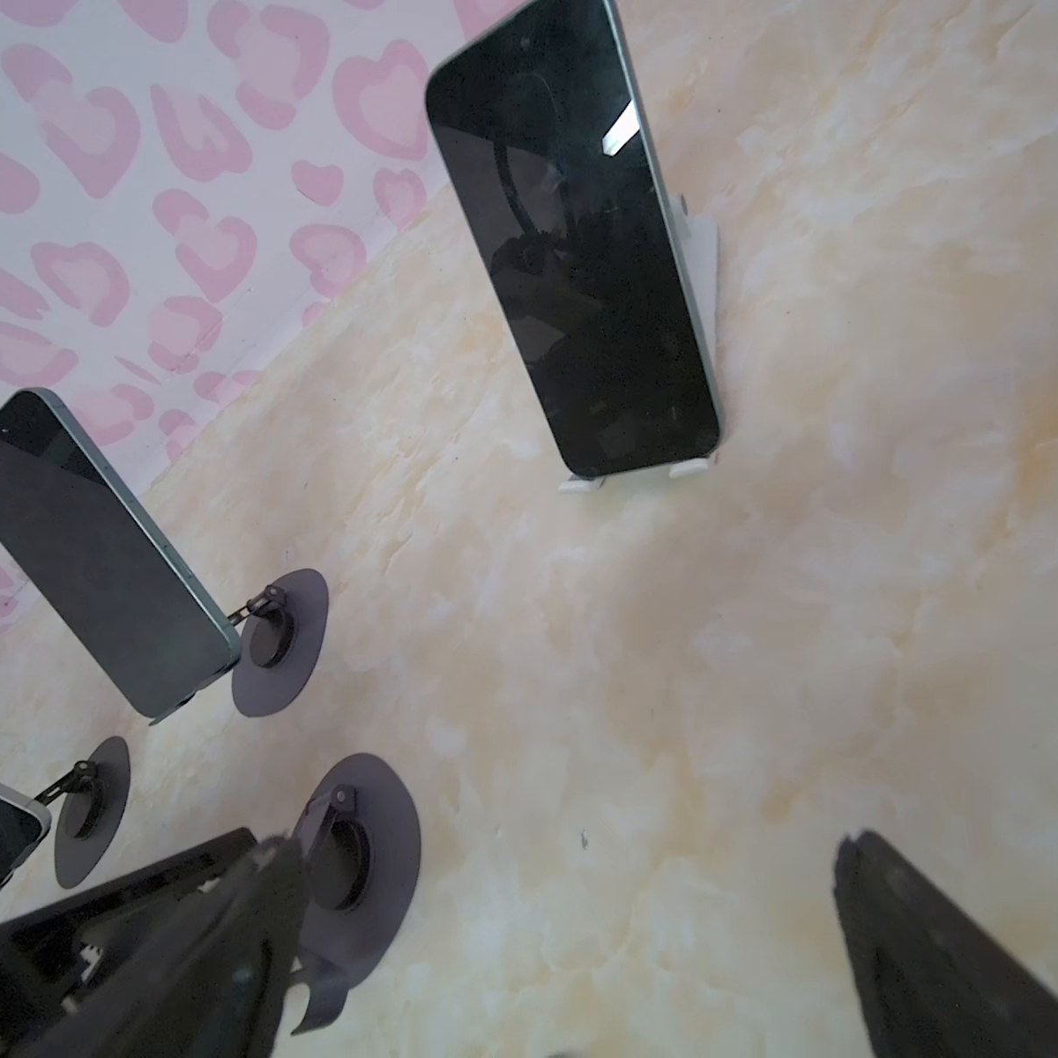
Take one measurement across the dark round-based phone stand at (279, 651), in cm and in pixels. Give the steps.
Real span: about 7.6 cm
Edges: (279, 711), (281, 578)
Span in pixels = sqrt((281 - 279)^2 + (711 - 578)^2) = 133 px
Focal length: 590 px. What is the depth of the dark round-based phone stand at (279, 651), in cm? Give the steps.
Depth = focal length * real span / span in pixels = 590 * 7.6 / 133 = 33.7 cm
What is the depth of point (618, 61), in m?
0.17
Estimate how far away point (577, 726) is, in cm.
22.9
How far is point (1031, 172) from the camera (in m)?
0.21
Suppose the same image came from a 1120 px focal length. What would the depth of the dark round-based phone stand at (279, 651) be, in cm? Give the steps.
Depth = focal length * real span / span in pixels = 1120 * 7.6 / 133 = 64.0 cm
